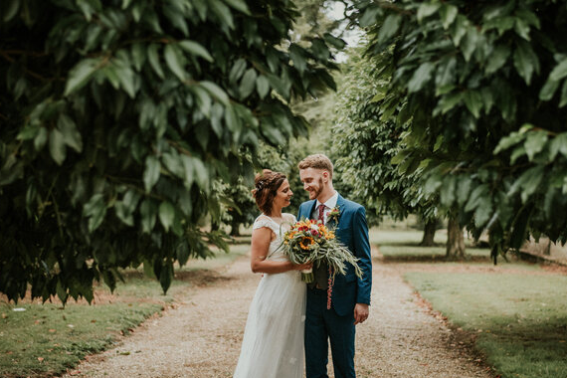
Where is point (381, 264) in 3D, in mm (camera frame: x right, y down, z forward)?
(4051, 3105, 22781)

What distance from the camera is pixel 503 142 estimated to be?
234cm

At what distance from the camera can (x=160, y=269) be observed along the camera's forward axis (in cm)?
309

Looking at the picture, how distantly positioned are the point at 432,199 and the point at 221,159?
1998mm

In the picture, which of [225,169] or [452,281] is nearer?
[225,169]

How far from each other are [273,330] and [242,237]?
36876 millimetres

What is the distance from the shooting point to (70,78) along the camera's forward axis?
2195 millimetres

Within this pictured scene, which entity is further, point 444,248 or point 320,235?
point 444,248

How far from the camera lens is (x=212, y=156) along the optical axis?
263 cm

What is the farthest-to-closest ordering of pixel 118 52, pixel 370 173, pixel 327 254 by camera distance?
1. pixel 370 173
2. pixel 327 254
3. pixel 118 52

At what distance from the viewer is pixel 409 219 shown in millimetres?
66779

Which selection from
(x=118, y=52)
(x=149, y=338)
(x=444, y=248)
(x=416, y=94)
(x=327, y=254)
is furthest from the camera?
(x=444, y=248)

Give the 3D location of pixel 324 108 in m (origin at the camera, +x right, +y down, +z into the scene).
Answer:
(2.12, -4.10, 28.41)

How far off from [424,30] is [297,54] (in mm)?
669

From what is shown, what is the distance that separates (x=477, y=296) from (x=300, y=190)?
82.3 feet

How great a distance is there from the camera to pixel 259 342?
5.27 m

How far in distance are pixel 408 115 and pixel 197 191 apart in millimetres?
1449

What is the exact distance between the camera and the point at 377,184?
15.7 metres

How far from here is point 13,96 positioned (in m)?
2.81

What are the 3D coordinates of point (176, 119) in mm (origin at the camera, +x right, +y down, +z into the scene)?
(-489, -316, 2547)

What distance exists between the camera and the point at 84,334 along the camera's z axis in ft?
29.5

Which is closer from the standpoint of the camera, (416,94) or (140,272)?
(416,94)

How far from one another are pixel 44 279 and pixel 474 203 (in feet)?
9.47
